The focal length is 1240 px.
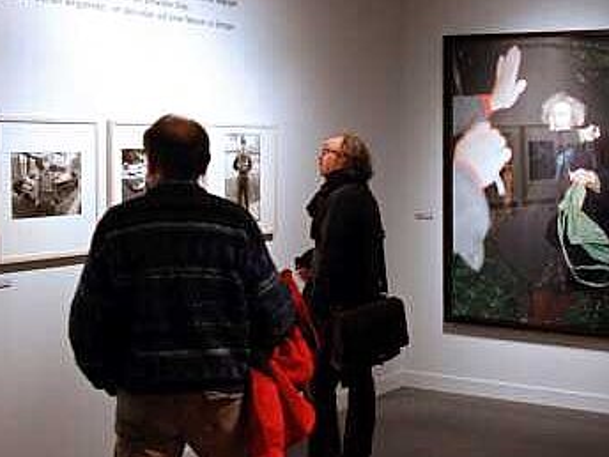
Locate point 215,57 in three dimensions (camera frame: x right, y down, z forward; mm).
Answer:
(-521, -995, 7374)

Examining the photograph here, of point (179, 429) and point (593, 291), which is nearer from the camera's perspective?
point (179, 429)

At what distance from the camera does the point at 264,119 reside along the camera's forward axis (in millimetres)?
7888

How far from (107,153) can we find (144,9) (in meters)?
0.84

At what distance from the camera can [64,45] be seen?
6.25m

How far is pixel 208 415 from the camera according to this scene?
3765mm

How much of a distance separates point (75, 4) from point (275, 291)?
2943mm

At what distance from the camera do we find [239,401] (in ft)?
12.5

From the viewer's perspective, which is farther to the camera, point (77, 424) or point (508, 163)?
point (508, 163)

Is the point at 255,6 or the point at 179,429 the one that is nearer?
the point at 179,429

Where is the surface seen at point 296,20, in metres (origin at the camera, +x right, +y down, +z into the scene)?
(-0.05, -1.35, 8.22)

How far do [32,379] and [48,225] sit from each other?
2.51 ft

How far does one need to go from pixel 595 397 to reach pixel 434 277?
1565 mm

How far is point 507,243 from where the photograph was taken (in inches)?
363

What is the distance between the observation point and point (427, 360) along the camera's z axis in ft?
31.8

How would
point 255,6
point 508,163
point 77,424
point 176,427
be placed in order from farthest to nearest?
point 508,163 > point 255,6 > point 77,424 > point 176,427

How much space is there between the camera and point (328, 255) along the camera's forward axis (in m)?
6.37

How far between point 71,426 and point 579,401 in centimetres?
412

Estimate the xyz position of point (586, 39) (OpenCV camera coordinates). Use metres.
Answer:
(1.99, -1.32, 8.79)

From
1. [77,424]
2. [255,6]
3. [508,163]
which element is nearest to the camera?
[77,424]

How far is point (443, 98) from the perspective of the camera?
9.49 m

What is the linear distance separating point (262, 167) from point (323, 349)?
1.74 m

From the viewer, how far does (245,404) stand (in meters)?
3.83
